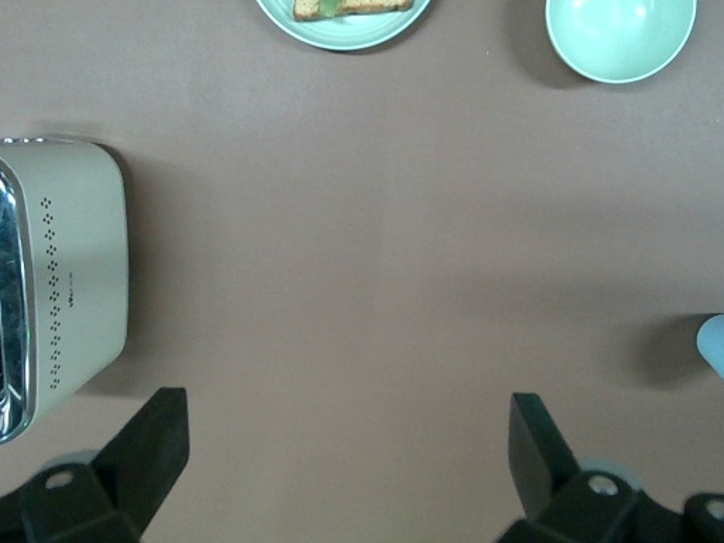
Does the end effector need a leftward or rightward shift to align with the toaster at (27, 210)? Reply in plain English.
Hmm, left.
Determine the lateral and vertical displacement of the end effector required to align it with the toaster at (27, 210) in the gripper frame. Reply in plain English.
Shift 26.9 cm to the left and 4.3 cm up.
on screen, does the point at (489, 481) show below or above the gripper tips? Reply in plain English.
In the photo, the point at (489, 481) is below the gripper tips.
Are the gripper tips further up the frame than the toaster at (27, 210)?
No.
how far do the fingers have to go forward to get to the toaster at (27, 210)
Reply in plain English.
Approximately 26.5 cm.
